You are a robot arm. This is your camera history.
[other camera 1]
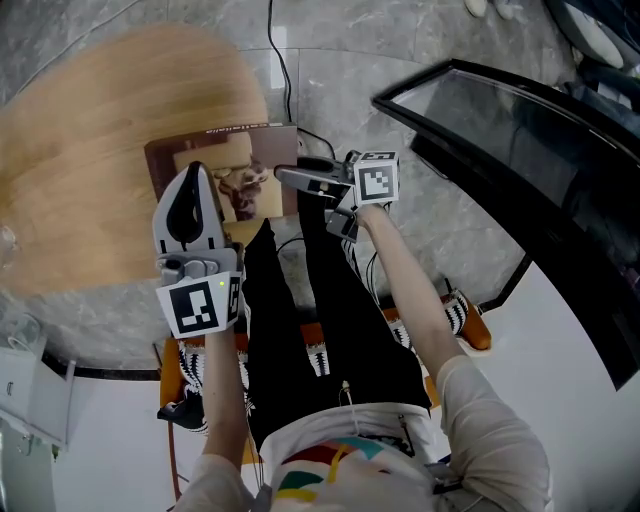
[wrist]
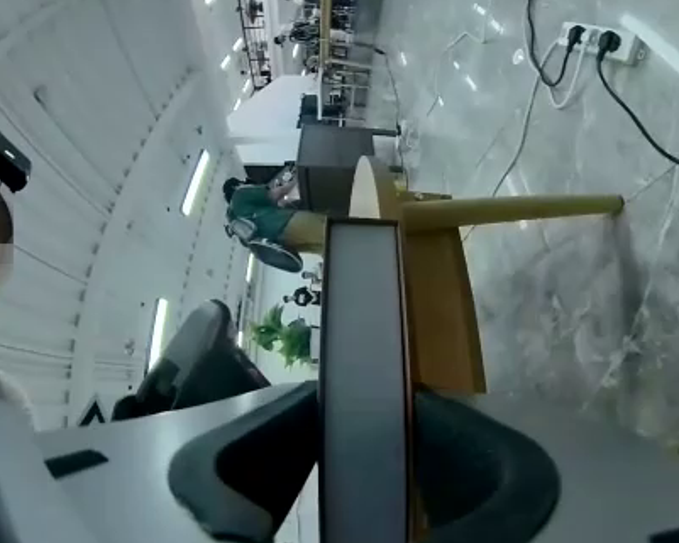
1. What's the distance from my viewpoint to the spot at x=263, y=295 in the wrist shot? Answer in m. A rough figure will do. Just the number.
5.5
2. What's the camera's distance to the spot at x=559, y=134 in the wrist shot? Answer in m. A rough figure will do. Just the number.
0.4
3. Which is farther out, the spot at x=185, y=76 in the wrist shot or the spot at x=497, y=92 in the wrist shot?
spot at x=185, y=76 in the wrist shot
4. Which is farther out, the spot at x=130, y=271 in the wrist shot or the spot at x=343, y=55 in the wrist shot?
spot at x=343, y=55 in the wrist shot
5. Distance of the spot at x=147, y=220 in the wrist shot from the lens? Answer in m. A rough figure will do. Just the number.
2.9
